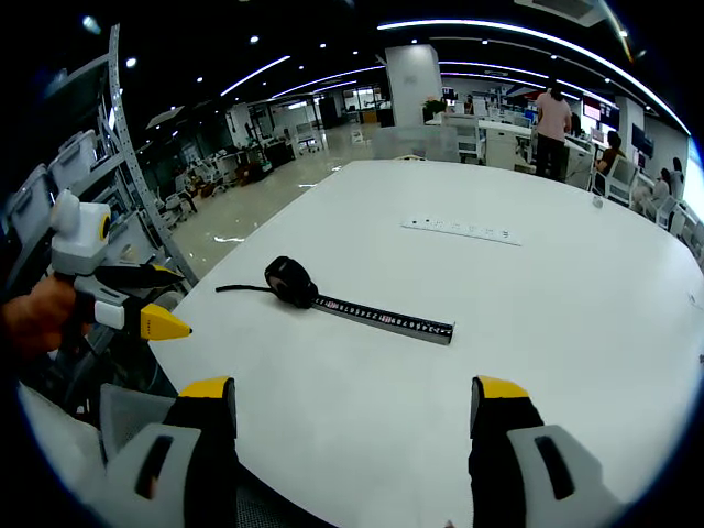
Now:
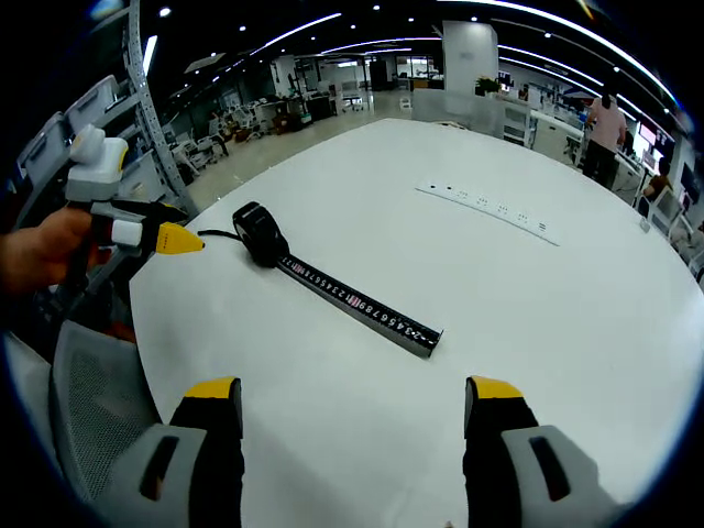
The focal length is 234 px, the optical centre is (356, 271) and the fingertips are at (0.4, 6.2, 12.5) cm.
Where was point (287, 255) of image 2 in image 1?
[318, 296]
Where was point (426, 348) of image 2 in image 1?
[447, 337]
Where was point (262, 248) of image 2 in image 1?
[296, 293]
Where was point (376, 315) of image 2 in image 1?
[405, 324]
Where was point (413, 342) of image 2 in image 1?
[436, 336]
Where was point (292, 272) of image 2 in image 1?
[326, 308]
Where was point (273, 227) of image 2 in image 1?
[304, 274]
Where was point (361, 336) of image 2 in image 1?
[397, 342]
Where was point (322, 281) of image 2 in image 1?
[356, 310]
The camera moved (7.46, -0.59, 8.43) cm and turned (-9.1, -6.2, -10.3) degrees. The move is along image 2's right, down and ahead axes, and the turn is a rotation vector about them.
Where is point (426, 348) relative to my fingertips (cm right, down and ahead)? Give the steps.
Same point in image 1: (447, 337)
Lens distortion: too large to triangulate
Depth by eye ~ 20.5 cm
Right of the camera ~ 6.6 cm
Down from the camera ~ 7.3 cm
Offset = (right, down, depth) - fingertips = (6.6, 7.3, 20.5) - (0.4, 6.2, 12.5) = (6.2, 1.1, 8.0) cm
Between the fingers? no
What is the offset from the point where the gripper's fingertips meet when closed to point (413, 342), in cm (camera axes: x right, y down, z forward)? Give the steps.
Same point in image 1: (436, 336)
Lens distortion: too large to triangulate
Depth by eye ~ 21.2 cm
Right of the camera ~ 5.4 cm
Down from the camera ~ 6.8 cm
Offset = (right, down, depth) - fingertips = (5.4, 6.8, 21.2) - (0.4, 6.2, 12.5) = (5.0, 0.6, 8.7) cm
Between the fingers? no
